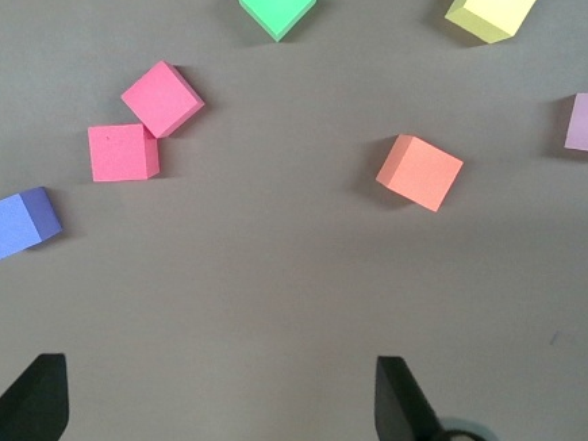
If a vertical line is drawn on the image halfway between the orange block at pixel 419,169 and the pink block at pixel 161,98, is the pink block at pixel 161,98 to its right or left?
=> left
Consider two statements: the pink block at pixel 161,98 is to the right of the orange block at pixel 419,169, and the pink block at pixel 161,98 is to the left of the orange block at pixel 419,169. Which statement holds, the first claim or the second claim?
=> the second claim
